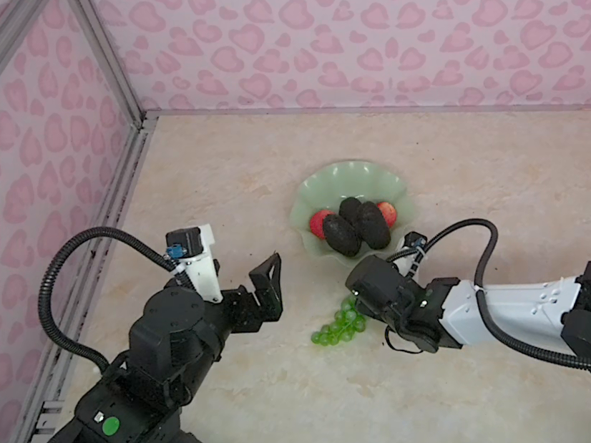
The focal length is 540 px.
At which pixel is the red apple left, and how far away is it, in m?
(317, 220), 0.989 m
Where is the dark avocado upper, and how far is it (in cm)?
(341, 237), 94.2 cm
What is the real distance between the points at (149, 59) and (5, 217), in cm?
45.0
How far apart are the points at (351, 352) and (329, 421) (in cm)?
11.0
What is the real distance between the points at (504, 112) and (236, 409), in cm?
82.9
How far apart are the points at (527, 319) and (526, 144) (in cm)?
68.8
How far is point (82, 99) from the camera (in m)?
1.067
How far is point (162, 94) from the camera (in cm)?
123.6
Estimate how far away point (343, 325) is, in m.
0.888
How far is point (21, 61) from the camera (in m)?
0.894
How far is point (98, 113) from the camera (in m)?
1.134
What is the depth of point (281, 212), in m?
1.059
